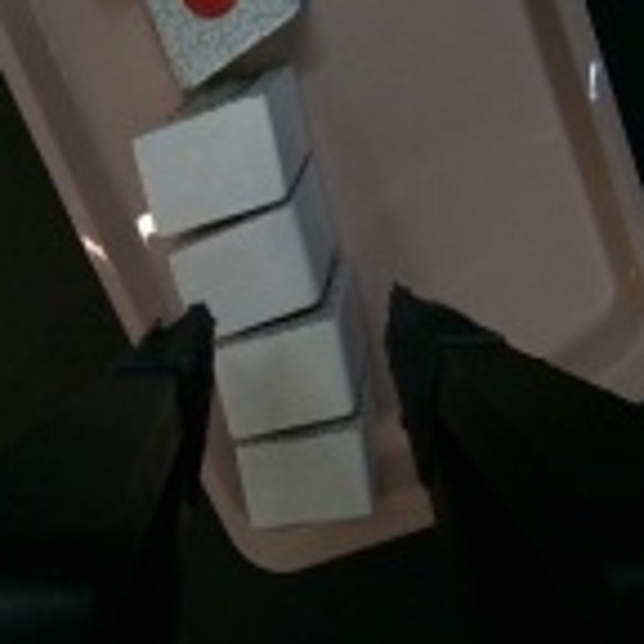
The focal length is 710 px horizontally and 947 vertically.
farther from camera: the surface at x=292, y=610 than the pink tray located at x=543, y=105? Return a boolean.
True
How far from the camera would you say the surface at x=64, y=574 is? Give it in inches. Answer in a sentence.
The surface at x=64, y=574 appears at a camera distance of 3 inches.
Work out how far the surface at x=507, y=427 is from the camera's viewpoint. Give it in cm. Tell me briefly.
The surface at x=507, y=427 sits 9 centimetres from the camera.
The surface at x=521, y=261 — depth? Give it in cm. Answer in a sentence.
From the lens, the surface at x=521, y=261 is about 22 centimetres away.
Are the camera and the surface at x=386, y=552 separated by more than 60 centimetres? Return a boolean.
False
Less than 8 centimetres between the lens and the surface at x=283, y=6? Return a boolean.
False
